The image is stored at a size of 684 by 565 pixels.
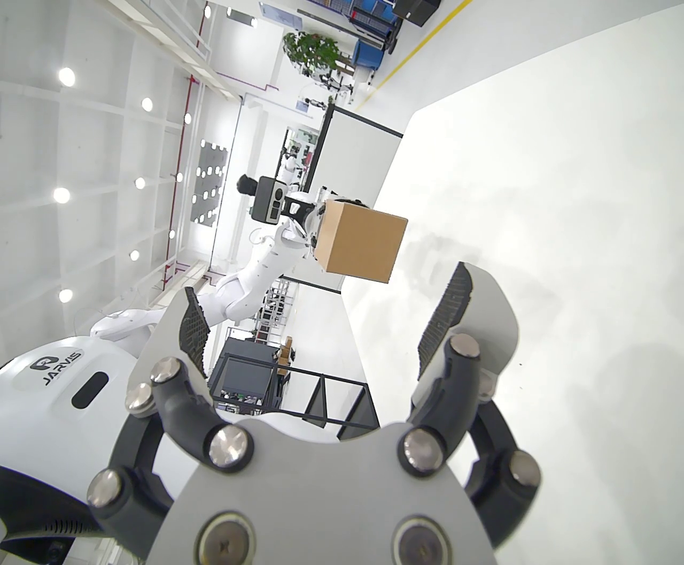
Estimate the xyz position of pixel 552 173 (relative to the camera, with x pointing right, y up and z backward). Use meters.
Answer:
(0.236, 0.107, -0.251)

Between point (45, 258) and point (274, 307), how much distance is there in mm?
3760

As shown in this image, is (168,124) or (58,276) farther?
(168,124)

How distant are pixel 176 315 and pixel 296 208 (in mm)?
392

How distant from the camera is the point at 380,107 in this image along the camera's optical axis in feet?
11.841

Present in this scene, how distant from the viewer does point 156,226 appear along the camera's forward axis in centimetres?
563.2

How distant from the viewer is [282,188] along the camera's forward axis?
0.395m

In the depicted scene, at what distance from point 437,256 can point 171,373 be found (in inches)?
16.60

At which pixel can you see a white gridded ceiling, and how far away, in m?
[107,134], 4.087 m

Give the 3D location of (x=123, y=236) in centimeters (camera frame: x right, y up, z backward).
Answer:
(-398.1, 77.1, -493.1)

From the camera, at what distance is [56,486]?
28.7 cm

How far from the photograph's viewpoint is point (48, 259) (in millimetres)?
3681

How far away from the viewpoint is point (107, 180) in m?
4.342

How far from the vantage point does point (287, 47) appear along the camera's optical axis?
451.2cm

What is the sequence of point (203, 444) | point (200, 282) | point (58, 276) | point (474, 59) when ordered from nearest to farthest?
point (203, 444)
point (474, 59)
point (58, 276)
point (200, 282)

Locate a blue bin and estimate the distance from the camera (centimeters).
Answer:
[368,53], 404.9 centimeters

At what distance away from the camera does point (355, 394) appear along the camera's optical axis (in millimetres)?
2197

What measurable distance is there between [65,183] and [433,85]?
16.720 feet

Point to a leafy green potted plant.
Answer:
(312, 51)

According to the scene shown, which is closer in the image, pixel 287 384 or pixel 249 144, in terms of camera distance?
pixel 287 384
